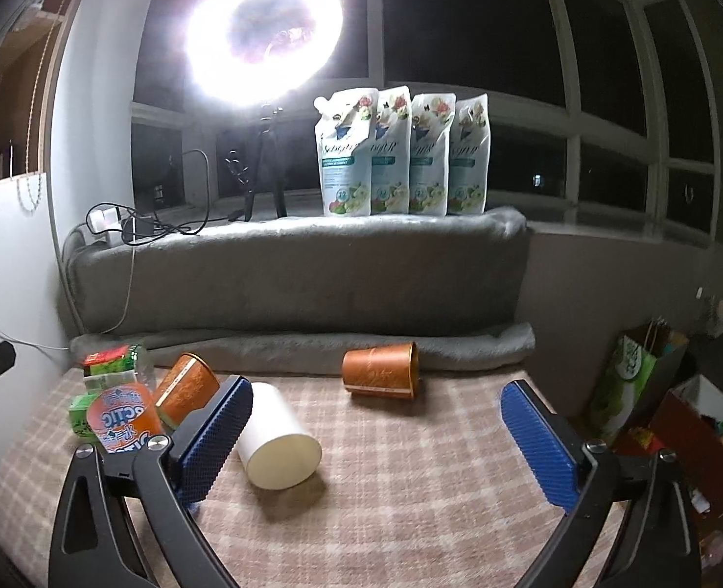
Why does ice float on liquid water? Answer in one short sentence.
Ice floats because it is less dense than liquid water.
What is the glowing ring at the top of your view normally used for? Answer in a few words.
Lighting photos or videos
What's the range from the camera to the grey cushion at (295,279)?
16.0 inches
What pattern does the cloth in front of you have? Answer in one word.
Plaid
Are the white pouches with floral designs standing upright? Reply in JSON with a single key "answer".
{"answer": "yes"}
